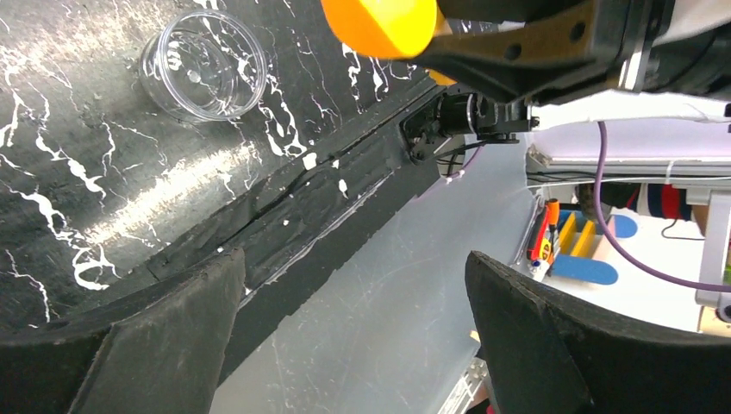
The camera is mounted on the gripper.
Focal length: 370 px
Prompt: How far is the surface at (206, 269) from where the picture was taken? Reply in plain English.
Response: About 114 mm.

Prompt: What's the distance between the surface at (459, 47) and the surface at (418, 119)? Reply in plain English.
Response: Approximately 357 mm.

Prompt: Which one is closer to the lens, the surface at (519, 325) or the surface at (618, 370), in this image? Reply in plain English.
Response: That's the surface at (618, 370).

